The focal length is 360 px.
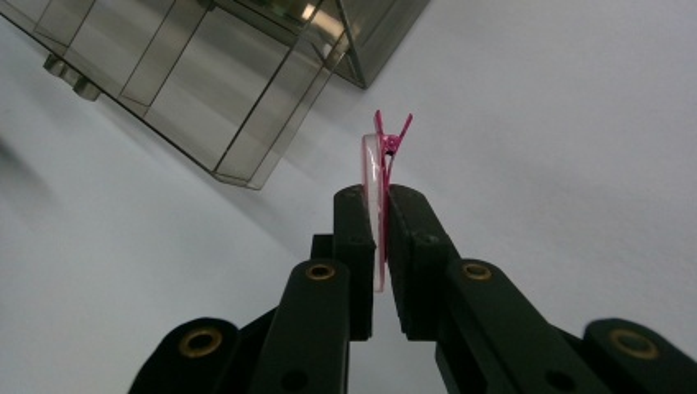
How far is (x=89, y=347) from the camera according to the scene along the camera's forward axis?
20.0cm

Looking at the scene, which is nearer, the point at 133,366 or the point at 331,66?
the point at 331,66

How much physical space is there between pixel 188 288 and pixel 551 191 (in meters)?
0.191

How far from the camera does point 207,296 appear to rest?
0.190 meters

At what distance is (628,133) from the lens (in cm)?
16.2

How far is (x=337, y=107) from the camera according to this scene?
0.194m

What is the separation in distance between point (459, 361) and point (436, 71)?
0.507 ft

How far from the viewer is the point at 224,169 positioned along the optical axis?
13.9cm

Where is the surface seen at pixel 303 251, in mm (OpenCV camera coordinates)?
(-23, 28, 184)

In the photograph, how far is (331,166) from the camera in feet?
0.619

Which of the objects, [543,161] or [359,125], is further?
[359,125]

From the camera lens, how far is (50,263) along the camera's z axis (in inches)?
8.46

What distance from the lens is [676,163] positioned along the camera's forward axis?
0.156 meters

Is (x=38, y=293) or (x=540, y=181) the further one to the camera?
(x=38, y=293)

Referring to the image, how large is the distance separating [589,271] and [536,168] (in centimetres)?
5.1

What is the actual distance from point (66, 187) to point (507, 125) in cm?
26.0

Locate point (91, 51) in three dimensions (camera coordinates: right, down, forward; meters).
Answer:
(-0.172, -0.098, 0.238)
